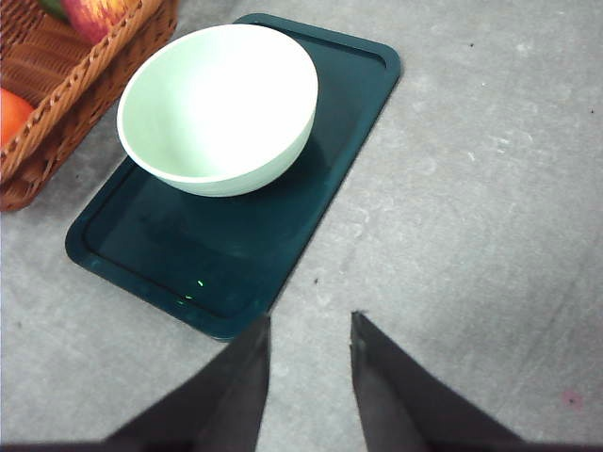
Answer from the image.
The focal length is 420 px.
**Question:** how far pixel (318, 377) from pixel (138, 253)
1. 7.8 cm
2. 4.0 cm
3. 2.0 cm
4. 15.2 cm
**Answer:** 4

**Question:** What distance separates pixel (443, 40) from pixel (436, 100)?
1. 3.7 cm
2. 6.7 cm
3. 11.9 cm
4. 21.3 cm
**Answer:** 2

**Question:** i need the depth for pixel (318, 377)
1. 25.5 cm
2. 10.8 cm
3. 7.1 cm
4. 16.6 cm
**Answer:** 1

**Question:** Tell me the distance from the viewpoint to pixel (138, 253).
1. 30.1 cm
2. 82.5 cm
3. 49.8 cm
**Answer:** 1

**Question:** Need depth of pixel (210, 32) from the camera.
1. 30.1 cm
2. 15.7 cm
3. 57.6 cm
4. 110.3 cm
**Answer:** 1

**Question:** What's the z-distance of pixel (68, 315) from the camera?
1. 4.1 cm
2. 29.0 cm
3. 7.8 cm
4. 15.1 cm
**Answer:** 2

